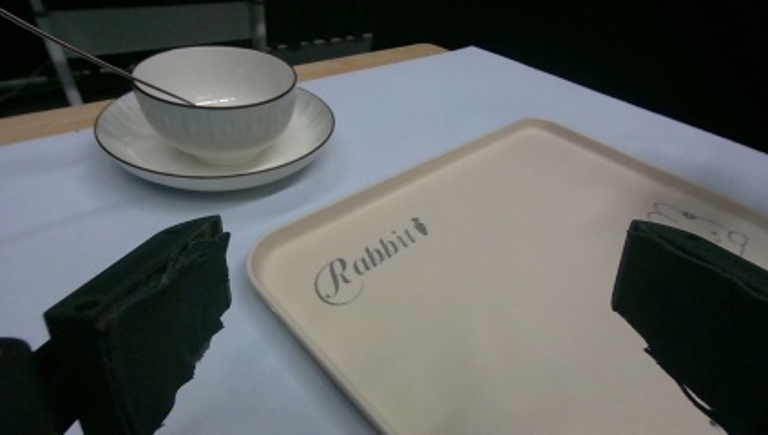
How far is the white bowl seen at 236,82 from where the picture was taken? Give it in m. Approximately 0.333 metres.
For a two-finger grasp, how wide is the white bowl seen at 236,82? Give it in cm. Approximately 10.1 centimetres.
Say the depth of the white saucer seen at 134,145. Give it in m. Approximately 0.308 metres.
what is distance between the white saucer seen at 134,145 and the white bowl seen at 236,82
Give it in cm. Approximately 9.5 centimetres.
